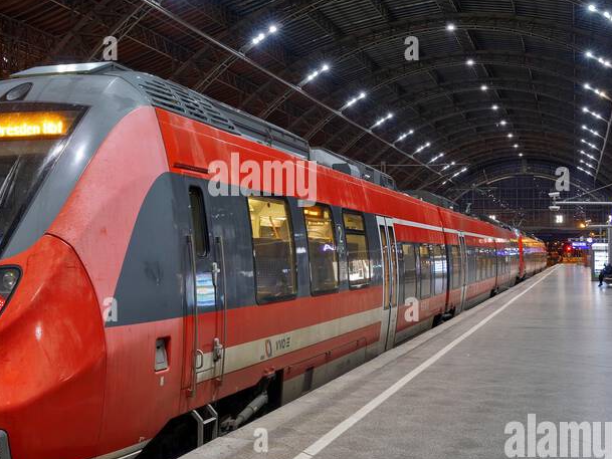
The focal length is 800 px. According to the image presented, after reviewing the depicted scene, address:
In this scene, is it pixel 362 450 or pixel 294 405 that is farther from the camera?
pixel 294 405

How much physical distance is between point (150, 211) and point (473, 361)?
761 centimetres

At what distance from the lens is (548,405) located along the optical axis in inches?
342

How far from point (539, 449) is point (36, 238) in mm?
4385

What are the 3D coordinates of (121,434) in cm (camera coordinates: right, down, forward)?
(-126, 139, 536)

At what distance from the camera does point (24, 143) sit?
572cm

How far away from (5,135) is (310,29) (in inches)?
1324

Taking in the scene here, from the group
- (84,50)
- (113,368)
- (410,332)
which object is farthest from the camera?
(84,50)

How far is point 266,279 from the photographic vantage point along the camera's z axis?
8007mm

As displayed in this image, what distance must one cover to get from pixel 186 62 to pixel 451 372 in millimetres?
25705

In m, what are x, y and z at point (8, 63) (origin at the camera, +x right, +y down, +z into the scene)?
(-10.84, -6.03, 28.48)

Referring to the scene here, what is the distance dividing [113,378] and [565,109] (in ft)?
195

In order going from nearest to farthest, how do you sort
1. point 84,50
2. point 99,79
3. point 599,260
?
point 99,79 < point 84,50 < point 599,260

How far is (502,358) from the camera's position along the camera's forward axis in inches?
495

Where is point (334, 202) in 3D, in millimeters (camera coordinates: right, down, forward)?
(363, -363, 10723)

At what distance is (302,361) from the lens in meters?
9.27

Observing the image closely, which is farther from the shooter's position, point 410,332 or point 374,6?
point 374,6

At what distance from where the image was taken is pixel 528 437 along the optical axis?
7.15 m

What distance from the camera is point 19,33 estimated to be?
3017 centimetres

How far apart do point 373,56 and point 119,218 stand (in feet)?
134

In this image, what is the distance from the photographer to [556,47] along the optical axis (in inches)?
1720

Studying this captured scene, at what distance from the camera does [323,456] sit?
20.8 feet

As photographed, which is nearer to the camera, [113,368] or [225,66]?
[113,368]
